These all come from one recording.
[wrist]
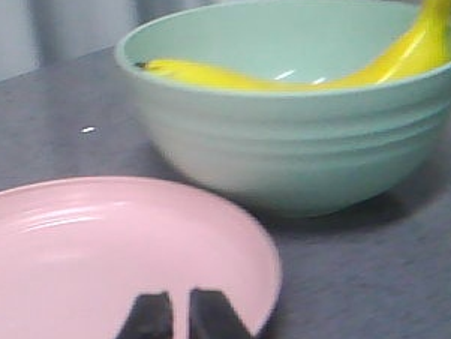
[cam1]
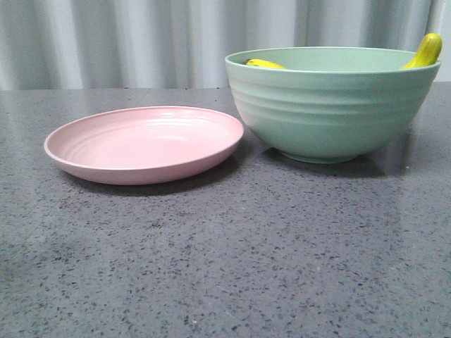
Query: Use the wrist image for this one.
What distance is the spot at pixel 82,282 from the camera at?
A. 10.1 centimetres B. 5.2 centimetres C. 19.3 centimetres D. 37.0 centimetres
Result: D.
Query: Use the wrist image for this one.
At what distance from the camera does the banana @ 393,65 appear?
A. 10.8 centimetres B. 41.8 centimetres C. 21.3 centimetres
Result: B.
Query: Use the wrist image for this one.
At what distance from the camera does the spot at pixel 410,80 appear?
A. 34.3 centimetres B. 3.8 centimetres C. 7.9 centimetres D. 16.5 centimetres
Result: A.
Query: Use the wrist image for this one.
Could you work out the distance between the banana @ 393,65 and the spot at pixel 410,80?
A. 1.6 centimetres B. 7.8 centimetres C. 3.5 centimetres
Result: B.
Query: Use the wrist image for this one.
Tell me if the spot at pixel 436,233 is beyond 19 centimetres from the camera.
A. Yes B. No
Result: A.
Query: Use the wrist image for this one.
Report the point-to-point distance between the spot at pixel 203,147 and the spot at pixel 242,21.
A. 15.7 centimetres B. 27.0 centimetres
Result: A.
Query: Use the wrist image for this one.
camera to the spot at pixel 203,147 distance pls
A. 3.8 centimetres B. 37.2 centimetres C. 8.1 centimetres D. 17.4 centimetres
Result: B.
